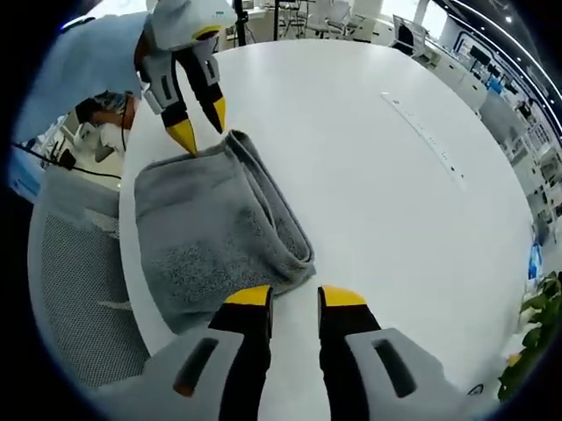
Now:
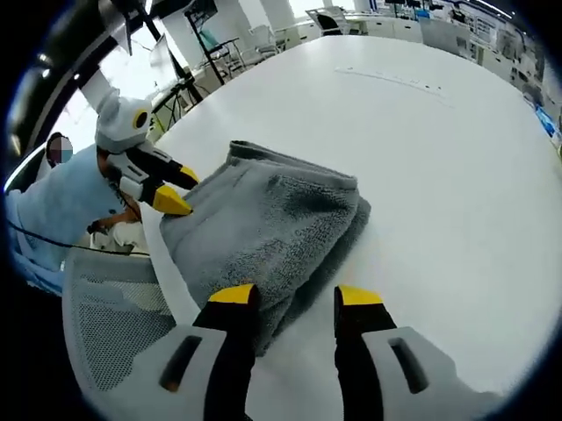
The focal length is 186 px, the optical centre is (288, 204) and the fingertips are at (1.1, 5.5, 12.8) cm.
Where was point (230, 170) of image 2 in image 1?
[220, 159]
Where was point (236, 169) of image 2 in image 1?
[225, 164]
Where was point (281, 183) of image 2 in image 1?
[249, 223]
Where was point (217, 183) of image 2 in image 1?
[203, 165]
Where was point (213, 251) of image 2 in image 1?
[174, 244]
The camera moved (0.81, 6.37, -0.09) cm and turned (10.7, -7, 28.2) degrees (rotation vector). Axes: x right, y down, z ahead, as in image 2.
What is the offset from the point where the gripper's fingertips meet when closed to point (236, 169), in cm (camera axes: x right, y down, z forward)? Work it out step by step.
Match in image 1: (225, 164)
Lens distortion: small
Corrected for the turn = (225, 164) rotated by (-10.7, 7, -28.2) degrees = (246, 226)
Parallax in y = 226 - 169 = 57 px
Pixels from centre = 226 - 204 = 22 px
Depth = (focal length * move down - pixels from centre * move ahead) / parallax = (186 * 6.37 - 22 * (-0.09)) / 57 = (1184.82 - (-1.98)) / 57 = 1186.8 / 57 = 20.8 cm
Right of the camera ≈ -6.0 cm
Down from the camera ≈ -4.0 cm
Offset = (right, down, depth) - fingertips = (-6.0, -4.0, 20.8) - (1.1, 5.5, 12.8) = (-7.1, -9.5, 8.0) cm
Is that point where the fingertips would close? no
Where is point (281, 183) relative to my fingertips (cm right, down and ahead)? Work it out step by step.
Match in image 1: (249, 223)
Lens distortion: small
Corrected for the turn = (249, 223) rotated by (-10.7, 7, -28.2) degrees = (293, 269)
Parallax in y = 269 - 183 = 86 px
Pixels from centre = 269 - 204 = 65 px
Depth = (focal length * move down - pixels from centre * move ahead) / parallax = (186 * 6.37 - 65 * (-0.09)) / 86 = (1184.82 - (-5.85)) / 86 = 1190.67 / 86 = 13.8 cm
Right of the camera = (x - centre x) * depth / focal length = (281 - 288) * 13.8 / 186 = -0.5 cm
Down from the camera = (y - centre y) * depth / focal length = (183 - 204) * 13.8 / 186 = -1.6 cm
Offset = (right, down, depth) - fingertips = (-0.5, -1.6, 13.8) - (1.1, 5.5, 12.8) = (-1.6, -7.1, 1.0) cm
Is that point where the fingertips would close? no
